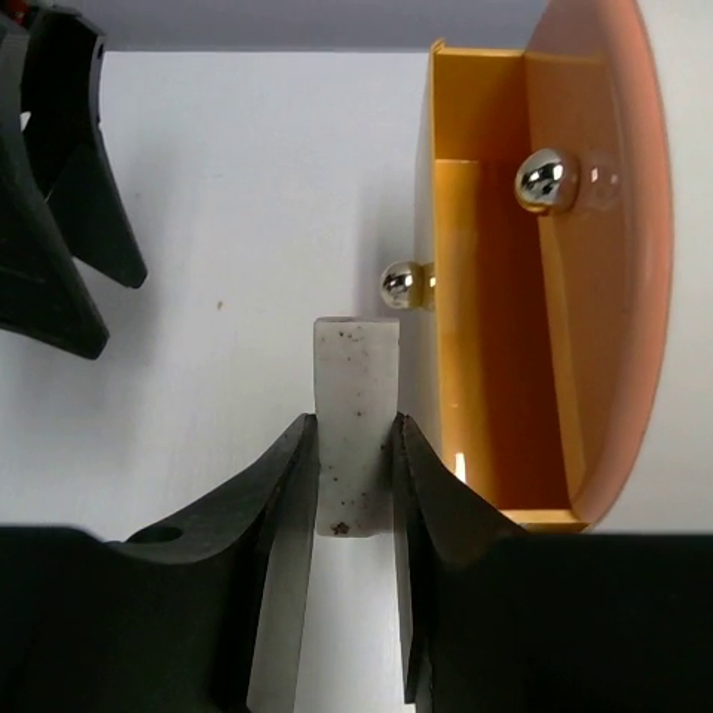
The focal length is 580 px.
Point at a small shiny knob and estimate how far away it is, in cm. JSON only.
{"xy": [548, 177], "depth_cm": 19.2}
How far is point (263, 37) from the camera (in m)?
0.550
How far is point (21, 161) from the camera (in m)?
0.197
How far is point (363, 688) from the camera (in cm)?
32.5
